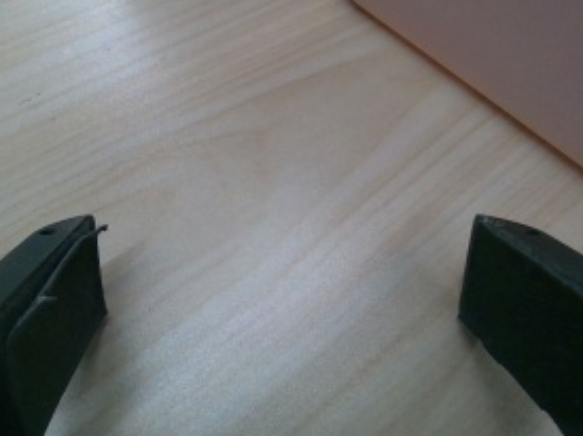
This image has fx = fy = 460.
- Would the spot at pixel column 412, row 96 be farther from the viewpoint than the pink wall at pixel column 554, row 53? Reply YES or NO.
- YES
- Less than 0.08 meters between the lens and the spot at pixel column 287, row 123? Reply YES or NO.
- NO
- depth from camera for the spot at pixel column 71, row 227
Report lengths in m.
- That's 0.080 meters.
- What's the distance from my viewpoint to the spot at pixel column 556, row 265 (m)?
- About 0.073 meters from the camera.
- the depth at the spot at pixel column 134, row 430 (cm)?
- The depth is 8.8 centimeters.
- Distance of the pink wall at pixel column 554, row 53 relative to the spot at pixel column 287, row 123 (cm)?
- roughly 6.6 centimeters
